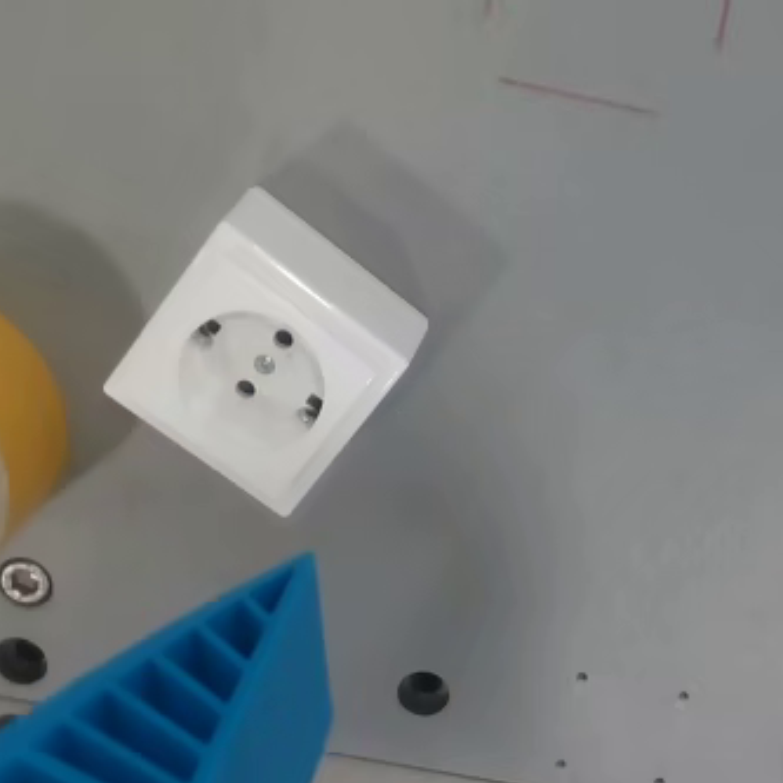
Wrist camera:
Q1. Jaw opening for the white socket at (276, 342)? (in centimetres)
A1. 6.1

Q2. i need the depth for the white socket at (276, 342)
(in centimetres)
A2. 40.4

